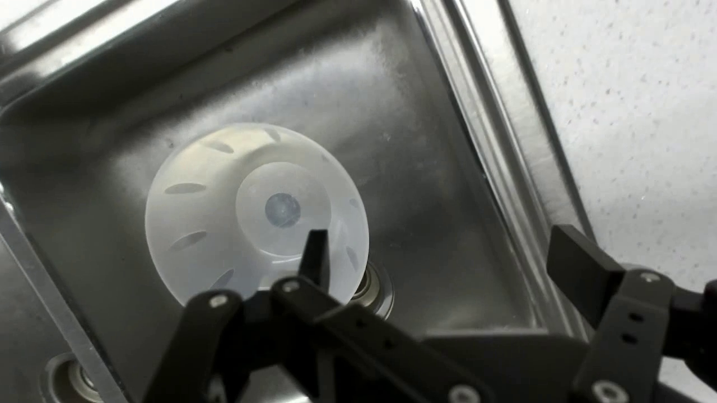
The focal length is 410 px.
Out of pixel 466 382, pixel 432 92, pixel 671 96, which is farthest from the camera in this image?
pixel 432 92

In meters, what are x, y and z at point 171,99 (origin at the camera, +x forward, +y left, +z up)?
(0.398, 0.186, 0.095)

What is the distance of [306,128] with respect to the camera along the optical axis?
16.15 inches

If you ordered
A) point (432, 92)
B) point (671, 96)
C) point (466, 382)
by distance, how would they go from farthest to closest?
point (432, 92), point (671, 96), point (466, 382)

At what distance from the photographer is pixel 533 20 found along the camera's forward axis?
0.258 meters

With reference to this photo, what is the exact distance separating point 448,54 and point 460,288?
25.4 cm

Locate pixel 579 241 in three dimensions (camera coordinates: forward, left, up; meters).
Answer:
(0.141, -0.075, -0.015)

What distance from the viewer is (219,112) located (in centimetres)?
41.0

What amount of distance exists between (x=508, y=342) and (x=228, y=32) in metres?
0.348

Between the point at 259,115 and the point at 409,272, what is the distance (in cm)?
22.5

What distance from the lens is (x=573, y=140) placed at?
0.271 m

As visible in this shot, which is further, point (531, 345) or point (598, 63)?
point (598, 63)

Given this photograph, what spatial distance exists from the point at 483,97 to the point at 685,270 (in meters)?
0.184

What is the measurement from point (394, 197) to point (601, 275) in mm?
298

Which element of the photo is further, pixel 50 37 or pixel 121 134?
pixel 121 134

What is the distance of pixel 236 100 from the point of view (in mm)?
405

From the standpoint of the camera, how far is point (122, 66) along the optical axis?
32.6cm

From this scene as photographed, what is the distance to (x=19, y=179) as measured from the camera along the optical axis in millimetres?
336

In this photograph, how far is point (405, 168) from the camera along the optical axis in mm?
410

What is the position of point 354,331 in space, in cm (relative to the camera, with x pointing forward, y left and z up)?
(8.7, 0.2, -2.9)

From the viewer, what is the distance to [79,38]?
28.8 cm

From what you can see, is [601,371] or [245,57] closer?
[601,371]

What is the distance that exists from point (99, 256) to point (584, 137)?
16.60 inches
